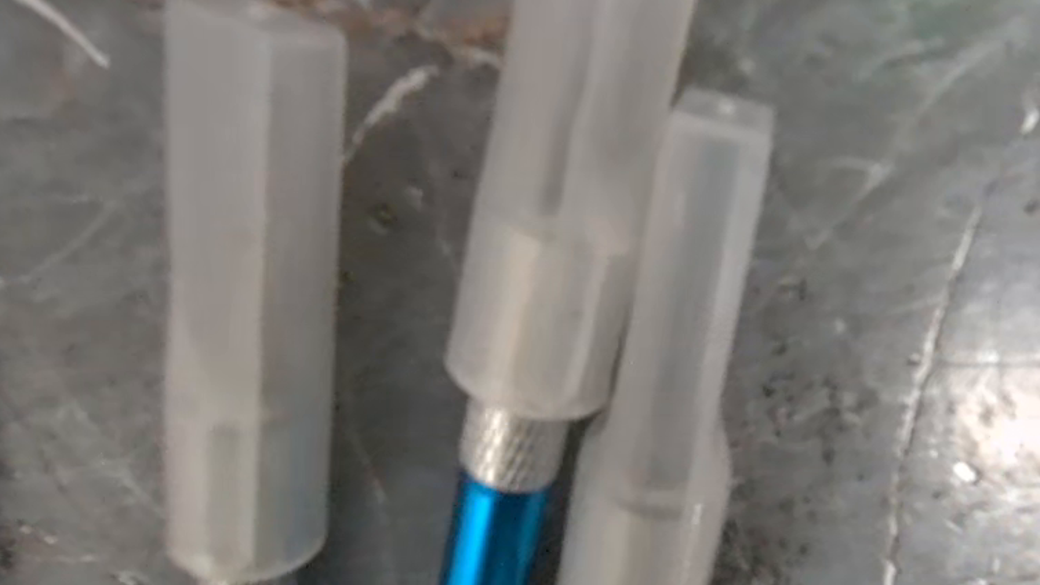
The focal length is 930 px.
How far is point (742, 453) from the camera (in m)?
0.08
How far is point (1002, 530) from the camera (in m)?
0.08
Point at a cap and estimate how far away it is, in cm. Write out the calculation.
Position in the image: (628, 10)
Endpoints: (506, 55), (673, 89)
Apparent span = √((673 − 506)² + (89 − 55)²) = 170 px
Real span ≈ 1.2 cm
Distance from the camera = focal length × real span / apparent span = 930 × 1.2 / 170 = 6.6 cm
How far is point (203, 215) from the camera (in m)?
0.06
